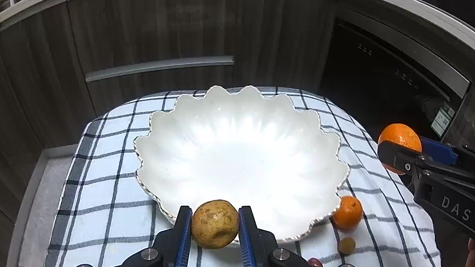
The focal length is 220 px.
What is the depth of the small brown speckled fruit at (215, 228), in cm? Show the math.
Physical size ≈ 2.5 cm
Endpoints: (215, 200), (215, 249)
Size in pixels = 249 − 200 = 49 px
Depth = focal length × physical size ÷ size in pixels = 220 × 2.5 ÷ 49 = 11.2 cm
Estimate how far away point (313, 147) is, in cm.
32.2
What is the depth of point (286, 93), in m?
0.491
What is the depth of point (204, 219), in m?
0.106
